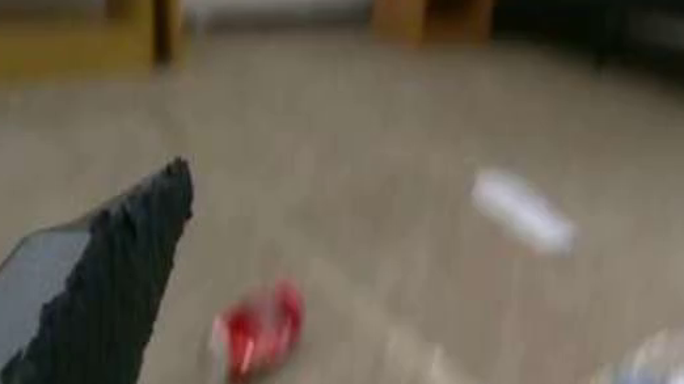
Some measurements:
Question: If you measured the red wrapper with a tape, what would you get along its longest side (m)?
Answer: 0.123

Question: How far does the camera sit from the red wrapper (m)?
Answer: 0.740

